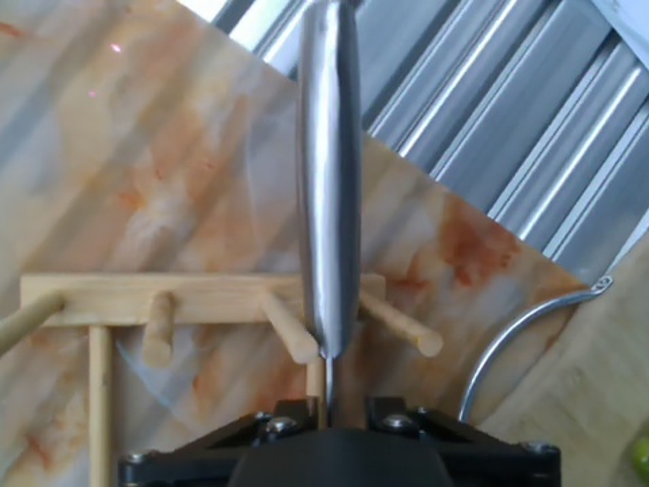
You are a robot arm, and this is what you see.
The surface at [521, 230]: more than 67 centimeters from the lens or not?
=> no
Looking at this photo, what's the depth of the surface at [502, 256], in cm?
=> 31.4 centimeters
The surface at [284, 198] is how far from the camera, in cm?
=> 28.8 centimeters
